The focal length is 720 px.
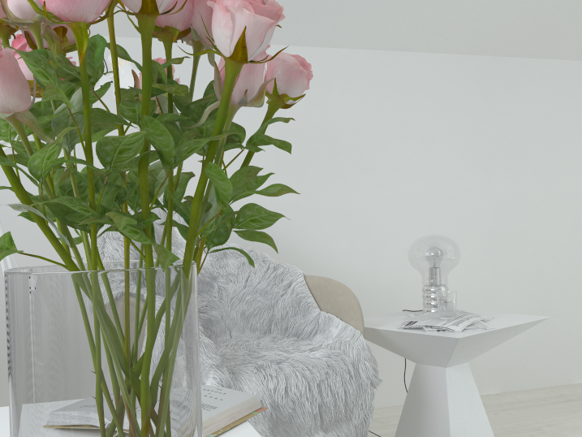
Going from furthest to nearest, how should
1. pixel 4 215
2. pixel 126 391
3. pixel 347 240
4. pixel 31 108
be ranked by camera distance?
pixel 347 240, pixel 4 215, pixel 31 108, pixel 126 391

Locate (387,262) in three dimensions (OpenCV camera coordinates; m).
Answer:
(0.44, 0.20, 3.27)

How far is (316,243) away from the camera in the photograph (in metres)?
3.17

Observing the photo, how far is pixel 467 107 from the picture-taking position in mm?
3393

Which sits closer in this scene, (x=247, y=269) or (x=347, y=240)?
(x=247, y=269)

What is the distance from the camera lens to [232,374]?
1.87 metres

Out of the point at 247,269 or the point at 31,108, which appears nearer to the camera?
the point at 31,108

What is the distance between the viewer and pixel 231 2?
1.72 ft

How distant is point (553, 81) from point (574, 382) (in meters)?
1.51

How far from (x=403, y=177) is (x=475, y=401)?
4.13 feet

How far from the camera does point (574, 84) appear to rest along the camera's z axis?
3.56 m

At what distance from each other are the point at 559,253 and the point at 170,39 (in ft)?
10.5

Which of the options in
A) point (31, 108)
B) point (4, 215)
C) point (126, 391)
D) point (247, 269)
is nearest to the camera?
point (126, 391)

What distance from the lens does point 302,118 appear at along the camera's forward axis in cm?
316

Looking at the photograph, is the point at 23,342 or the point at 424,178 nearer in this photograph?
the point at 23,342

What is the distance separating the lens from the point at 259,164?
3105 mm

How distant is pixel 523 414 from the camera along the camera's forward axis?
303 cm

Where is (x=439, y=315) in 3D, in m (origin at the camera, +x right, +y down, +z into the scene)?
(0.47, 0.31, 2.25)

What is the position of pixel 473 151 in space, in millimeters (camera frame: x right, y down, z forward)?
(870, -319, 3397)

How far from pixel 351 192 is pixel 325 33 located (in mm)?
697

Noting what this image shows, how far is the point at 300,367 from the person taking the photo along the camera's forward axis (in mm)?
1926

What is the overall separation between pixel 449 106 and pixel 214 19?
2963mm

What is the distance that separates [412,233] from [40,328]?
2833mm
